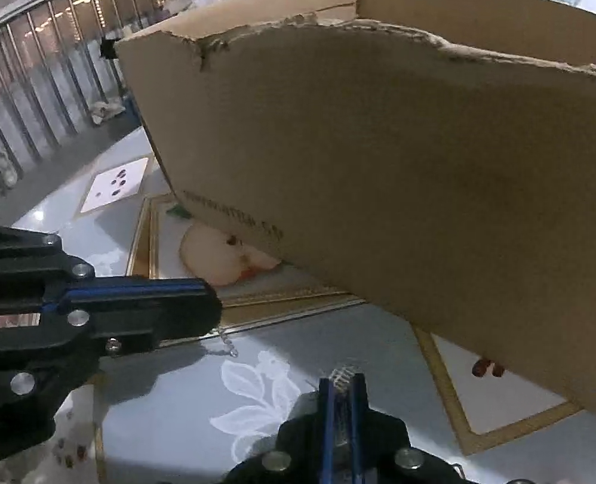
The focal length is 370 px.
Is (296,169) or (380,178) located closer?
(380,178)

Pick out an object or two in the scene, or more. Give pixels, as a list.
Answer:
- thin silver mesh chain [346, 373]

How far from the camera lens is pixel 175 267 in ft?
0.62

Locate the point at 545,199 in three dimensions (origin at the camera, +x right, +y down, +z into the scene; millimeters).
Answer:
(54, -12, 68)

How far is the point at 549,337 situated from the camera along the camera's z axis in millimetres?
91

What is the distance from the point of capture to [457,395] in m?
0.11

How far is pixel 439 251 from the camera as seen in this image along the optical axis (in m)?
0.10

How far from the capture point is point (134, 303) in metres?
0.11

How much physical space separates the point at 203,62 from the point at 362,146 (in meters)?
0.06

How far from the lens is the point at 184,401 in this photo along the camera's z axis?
5.19 inches

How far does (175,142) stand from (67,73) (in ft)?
8.05

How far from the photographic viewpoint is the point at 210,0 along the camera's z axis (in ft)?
5.04

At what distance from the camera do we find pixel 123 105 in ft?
6.55

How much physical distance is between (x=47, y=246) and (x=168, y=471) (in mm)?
97

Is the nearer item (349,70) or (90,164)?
(349,70)

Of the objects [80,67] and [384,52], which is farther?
[80,67]

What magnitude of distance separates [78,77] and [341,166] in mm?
2568

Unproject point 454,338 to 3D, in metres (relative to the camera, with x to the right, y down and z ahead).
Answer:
(0.059, 0.035, 0.126)
